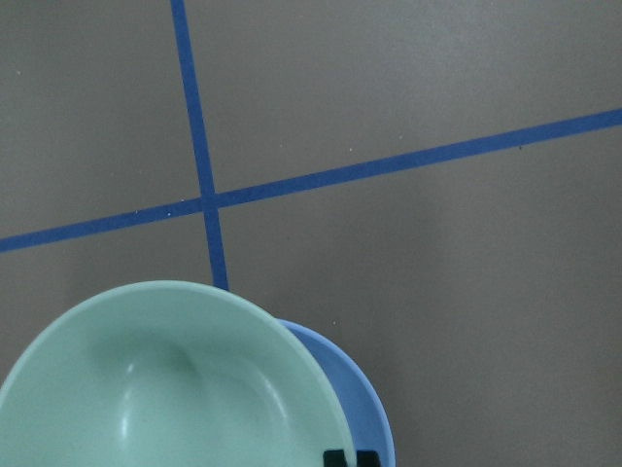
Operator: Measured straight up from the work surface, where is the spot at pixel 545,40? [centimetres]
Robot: 0.0
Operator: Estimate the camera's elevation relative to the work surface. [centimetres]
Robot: 28.1
